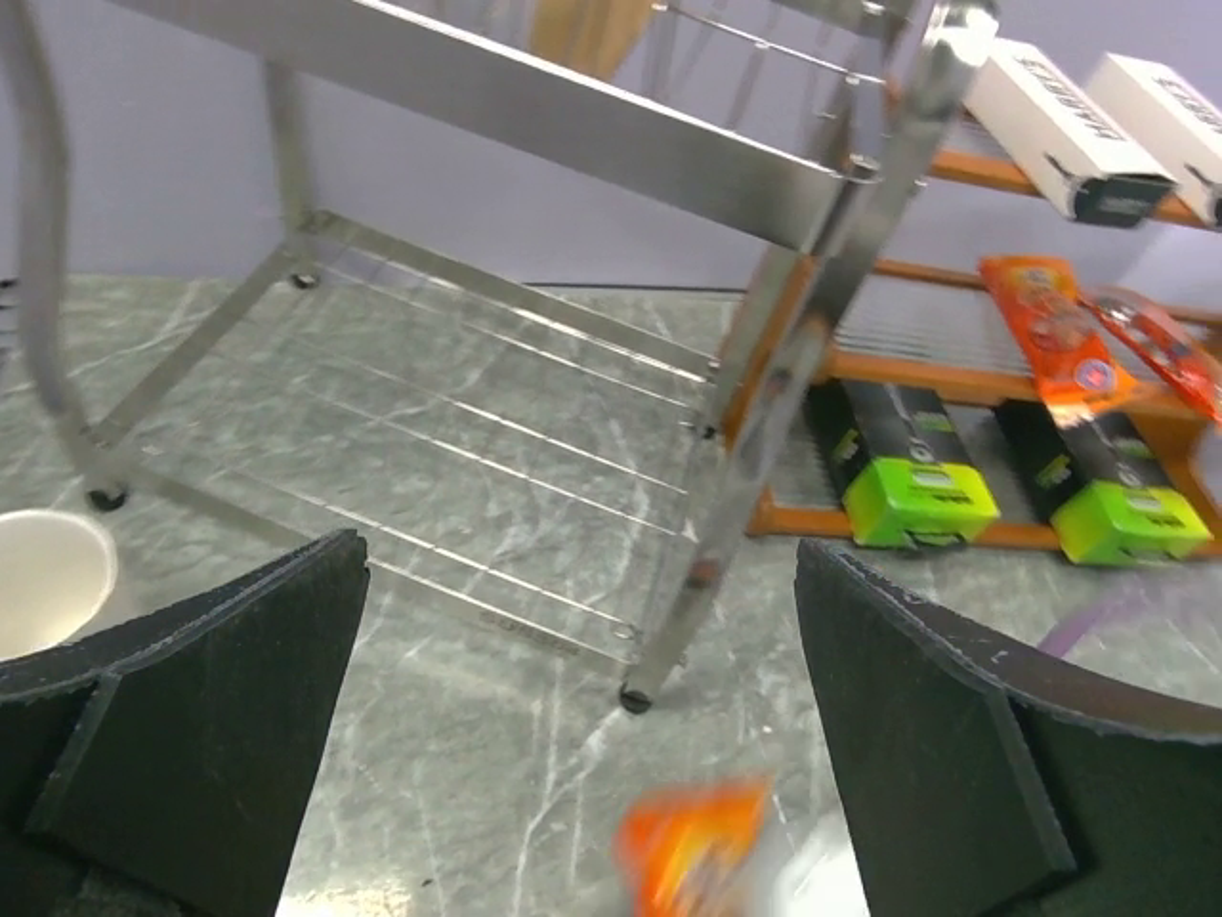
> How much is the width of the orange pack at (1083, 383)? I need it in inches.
2.3 inches.
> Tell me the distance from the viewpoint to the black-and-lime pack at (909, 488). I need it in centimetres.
57.7 centimetres.
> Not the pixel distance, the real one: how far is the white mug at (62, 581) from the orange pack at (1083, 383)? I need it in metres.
0.663 metres.
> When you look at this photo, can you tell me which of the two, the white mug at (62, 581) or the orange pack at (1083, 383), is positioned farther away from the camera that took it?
The orange pack.
